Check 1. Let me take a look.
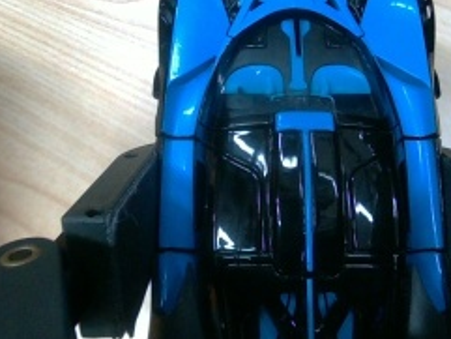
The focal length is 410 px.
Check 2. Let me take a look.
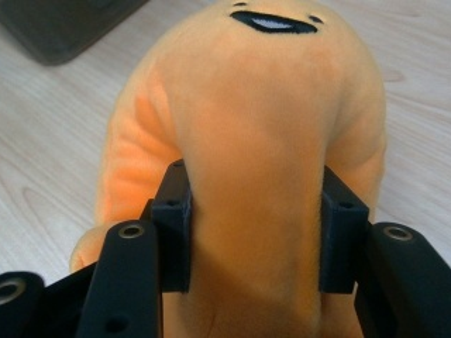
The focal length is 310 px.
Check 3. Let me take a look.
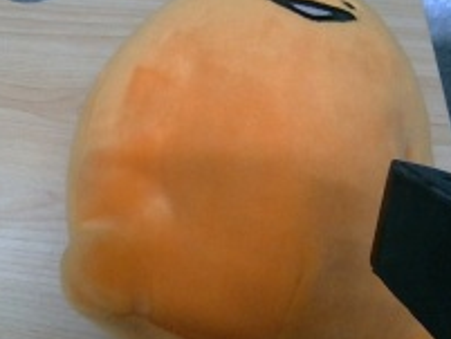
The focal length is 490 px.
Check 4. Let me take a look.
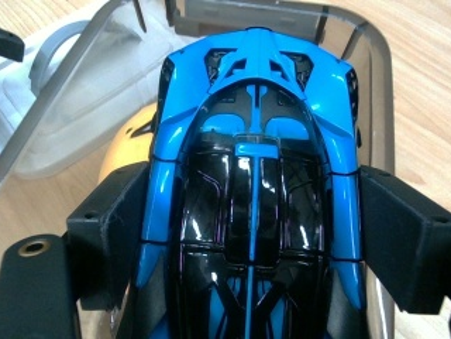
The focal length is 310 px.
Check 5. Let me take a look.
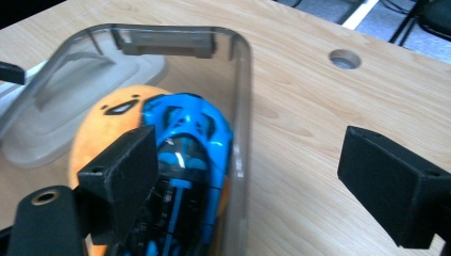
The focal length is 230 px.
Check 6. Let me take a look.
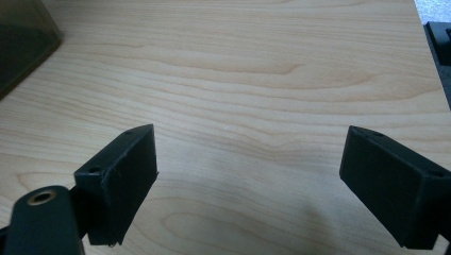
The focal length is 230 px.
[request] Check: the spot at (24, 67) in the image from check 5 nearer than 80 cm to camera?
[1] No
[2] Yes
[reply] 2
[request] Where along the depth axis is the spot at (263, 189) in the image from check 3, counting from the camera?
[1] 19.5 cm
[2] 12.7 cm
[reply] 2
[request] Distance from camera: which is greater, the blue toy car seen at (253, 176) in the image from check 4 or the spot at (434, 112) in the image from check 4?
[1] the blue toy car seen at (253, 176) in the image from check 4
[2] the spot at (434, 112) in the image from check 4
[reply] 2
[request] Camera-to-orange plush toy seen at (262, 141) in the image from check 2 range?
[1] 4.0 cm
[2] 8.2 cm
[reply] 2
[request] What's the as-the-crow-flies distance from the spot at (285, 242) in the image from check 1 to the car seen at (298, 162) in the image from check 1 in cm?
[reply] 1.5 cm
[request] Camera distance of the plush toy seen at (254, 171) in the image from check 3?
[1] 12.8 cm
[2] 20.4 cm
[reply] 1
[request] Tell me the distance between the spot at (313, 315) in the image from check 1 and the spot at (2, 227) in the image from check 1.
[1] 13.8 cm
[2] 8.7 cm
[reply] 1
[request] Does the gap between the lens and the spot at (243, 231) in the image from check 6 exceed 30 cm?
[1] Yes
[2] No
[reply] 2
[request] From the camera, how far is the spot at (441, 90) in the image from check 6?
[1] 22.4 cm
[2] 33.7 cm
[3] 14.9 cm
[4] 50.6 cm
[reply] 3
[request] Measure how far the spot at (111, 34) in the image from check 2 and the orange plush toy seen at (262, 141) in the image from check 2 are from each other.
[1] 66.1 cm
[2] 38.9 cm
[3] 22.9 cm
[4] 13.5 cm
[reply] 3
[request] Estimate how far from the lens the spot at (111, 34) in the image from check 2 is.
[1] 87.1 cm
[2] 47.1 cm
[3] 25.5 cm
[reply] 3
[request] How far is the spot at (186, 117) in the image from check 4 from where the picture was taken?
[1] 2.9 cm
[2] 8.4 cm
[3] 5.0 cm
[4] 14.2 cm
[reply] 2
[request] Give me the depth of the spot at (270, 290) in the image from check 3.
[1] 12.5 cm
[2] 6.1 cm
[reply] 1
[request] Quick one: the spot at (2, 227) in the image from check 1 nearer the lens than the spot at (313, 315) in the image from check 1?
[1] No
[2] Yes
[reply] 1
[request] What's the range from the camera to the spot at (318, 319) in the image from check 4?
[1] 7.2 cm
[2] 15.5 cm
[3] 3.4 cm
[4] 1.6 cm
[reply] 1
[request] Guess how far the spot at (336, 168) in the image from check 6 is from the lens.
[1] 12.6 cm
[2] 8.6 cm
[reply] 1
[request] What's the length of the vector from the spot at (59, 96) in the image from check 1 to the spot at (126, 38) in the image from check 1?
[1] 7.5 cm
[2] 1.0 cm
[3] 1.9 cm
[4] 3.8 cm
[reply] 4
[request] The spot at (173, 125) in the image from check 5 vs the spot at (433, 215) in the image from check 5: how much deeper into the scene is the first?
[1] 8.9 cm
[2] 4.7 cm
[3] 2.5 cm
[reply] 1
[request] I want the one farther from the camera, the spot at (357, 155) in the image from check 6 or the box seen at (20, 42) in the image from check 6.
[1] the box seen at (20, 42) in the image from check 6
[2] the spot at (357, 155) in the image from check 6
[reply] 1
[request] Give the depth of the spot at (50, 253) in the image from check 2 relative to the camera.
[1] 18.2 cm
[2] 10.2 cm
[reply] 1
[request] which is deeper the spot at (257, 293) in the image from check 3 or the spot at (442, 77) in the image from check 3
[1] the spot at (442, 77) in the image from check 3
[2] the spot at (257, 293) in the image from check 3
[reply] 1
